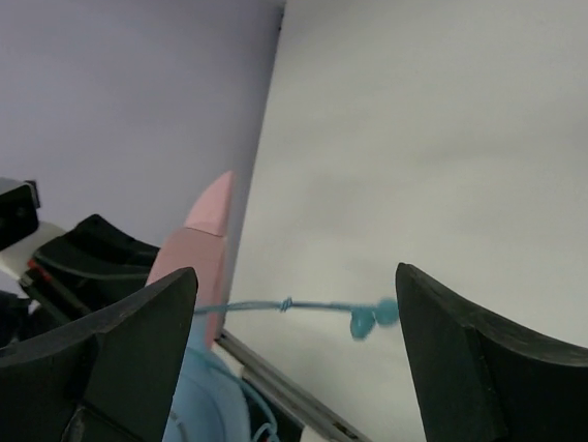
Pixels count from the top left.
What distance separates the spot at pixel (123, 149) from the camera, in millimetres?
Estimated at 759 mm.

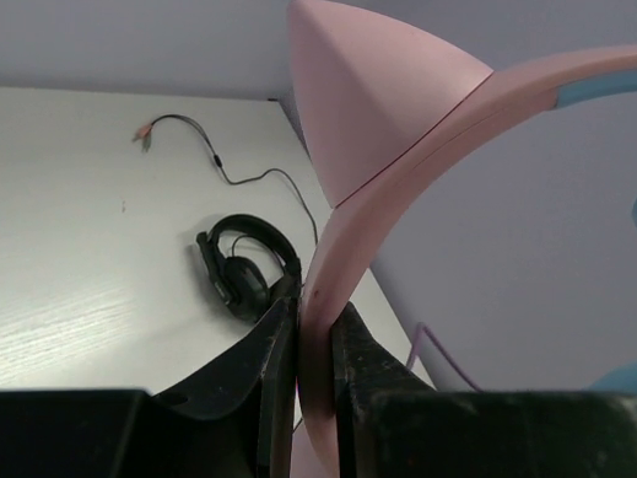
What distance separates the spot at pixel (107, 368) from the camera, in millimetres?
Estimated at 538 mm.

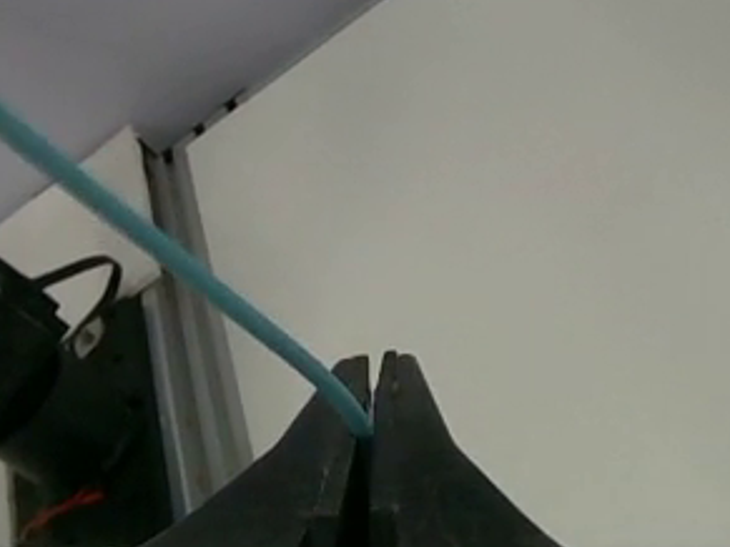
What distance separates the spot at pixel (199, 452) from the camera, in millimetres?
Estimated at 488 mm.

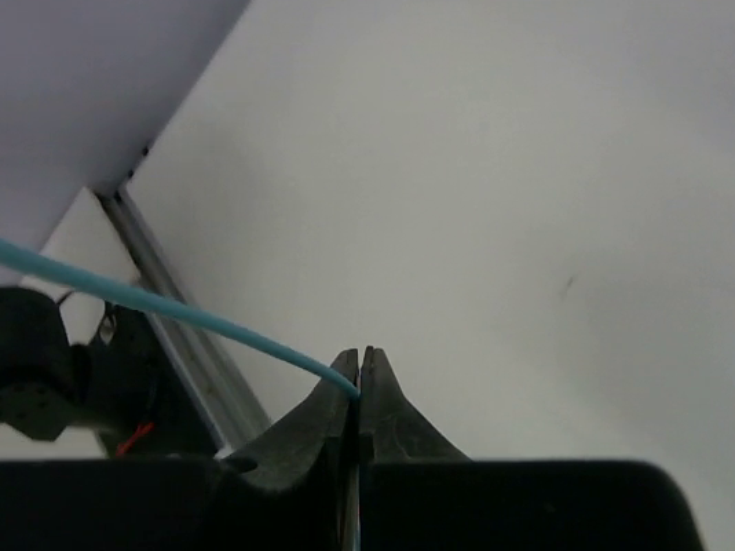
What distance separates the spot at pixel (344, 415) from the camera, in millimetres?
Estimated at 97 mm.

